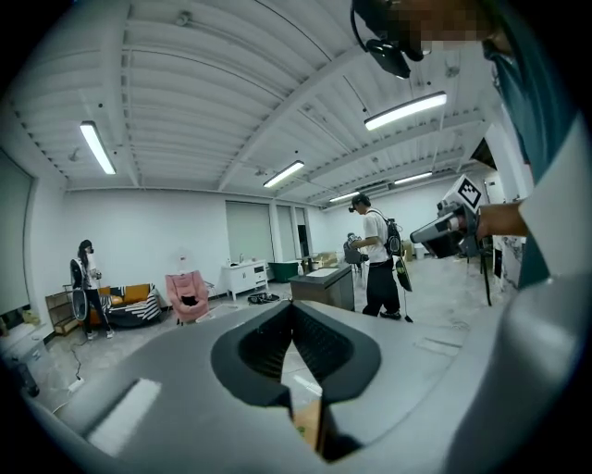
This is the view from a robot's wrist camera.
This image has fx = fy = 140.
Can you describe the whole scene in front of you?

I'm looking through a wide, round lens at a bright room with white walls and long ceiling lights, with black gripper jaws in the foreground. Several people are around the room, including one in a white shirt and dark pants wearing a backpack, and one close by on the right holding a handheld device. Toward the back there are a pink armchair, a patterned sofa and a white cabinet.

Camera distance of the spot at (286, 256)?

5.00 m

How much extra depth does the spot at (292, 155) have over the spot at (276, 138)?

0.59 m

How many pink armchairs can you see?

One

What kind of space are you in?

A large indoor room with white walls

